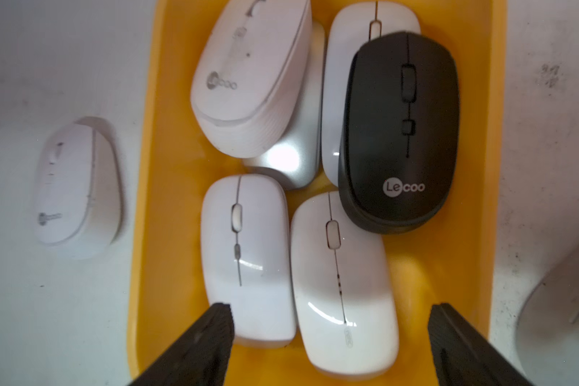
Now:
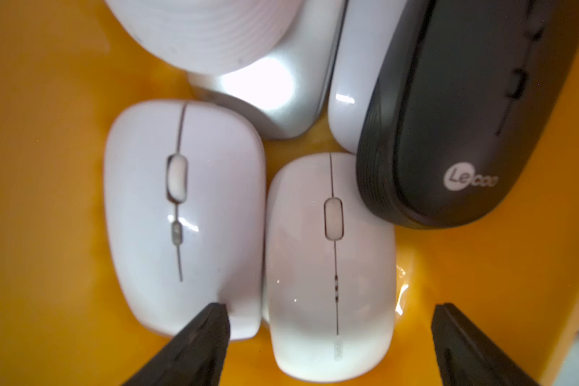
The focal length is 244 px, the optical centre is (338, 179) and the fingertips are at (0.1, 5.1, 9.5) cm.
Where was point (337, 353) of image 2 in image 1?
[348, 340]
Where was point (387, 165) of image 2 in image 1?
[347, 187]
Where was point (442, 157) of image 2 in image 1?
[378, 176]
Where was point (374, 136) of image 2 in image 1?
[341, 173]
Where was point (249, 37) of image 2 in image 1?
[267, 135]
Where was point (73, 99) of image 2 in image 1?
[188, 183]
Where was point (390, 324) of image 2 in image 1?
[392, 317]
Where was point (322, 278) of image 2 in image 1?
[328, 277]
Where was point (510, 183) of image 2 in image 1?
[441, 188]
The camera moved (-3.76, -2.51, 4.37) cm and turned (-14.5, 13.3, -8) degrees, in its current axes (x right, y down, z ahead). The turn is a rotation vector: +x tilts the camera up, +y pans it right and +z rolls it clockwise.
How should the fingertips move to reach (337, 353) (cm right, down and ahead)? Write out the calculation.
Same point in image 1: (348, 340)
Lens distortion: small
With the camera's turn undone = (348, 340) rotated by (14.5, -13.3, 8) degrees = (276, 262)
Parallax in y = 262 - 353 = -91 px
Pixels from centre = 262 - 179 = 83 px
Depth = (focal length * move down - pixels from centre * move ahead) / parallax = (244 * (-2.51) - 83 * 4.37) / (-91) = (-612.44 - 362.71) / (-91) = -975.15 / (-91) = 10.7 cm
Right of the camera ≈ 0.0 cm
Down from the camera ≈ 7.1 cm
Offset = (right, down, depth) - fingertips = (0.0, 7.1, 10.7) - (0.1, 5.1, 9.5) = (-0.1, 2.0, 1.2) cm
Between the fingers? no
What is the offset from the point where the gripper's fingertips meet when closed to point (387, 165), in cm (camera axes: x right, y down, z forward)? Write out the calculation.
Same point in image 1: (347, 187)
Lens distortion: small
With the camera's turn undone = (347, 187) rotated by (14.5, -13.3, 8) degrees = (292, 121)
Parallax in x = 292 - 387 = -95 px
Pixels from centre = 292 - 338 = -46 px
Depth = (focal length * move right - pixels from centre * move ahead) / parallax = (244 * (-3.76) - (-46) * 4.37) / (-95) = (-917.44 - (-201.02)) / (-95) = -716.42 / (-95) = 7.5 cm
Right of the camera = (x - centre x) * depth / focal length = (387 - 338) * 7.5 / 244 = 1.5 cm
Down from the camera = (y - centre y) * depth / focal length = (165 - 179) * 7.5 / 244 = -0.4 cm
Offset = (right, down, depth) - fingertips = (1.5, -0.4, 7.5) - (0.1, 5.1, 9.5) = (1.4, -5.5, -2.0) cm
Between the fingers? no
